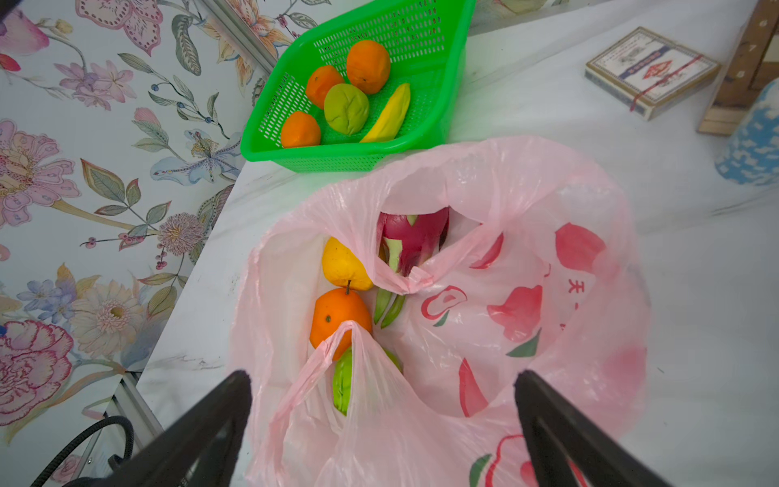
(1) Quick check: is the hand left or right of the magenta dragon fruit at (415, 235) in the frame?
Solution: left
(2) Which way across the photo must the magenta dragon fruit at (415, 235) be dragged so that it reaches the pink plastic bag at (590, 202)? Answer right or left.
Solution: right
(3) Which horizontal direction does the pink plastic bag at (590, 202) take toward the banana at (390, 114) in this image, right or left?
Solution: left
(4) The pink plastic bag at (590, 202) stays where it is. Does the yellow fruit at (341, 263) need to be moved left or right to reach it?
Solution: right
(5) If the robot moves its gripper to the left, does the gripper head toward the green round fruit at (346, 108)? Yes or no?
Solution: yes
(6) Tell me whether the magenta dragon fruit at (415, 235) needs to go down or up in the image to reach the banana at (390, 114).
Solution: up
